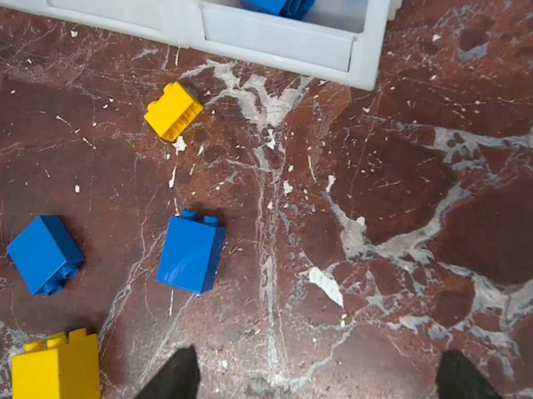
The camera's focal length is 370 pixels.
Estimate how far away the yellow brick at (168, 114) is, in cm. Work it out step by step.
True span ~ 3.2 cm
Endpoints: (154, 130), (188, 93)
Span in the image = sqrt((188 - 154)**2 + (130 - 93)**2) = 50 px
Depth = focal length * true span / span in the image = 370 * 3.2 / 50 = 23.7 cm
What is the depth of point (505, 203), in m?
0.212
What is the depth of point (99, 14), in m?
0.240
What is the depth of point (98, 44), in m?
0.279
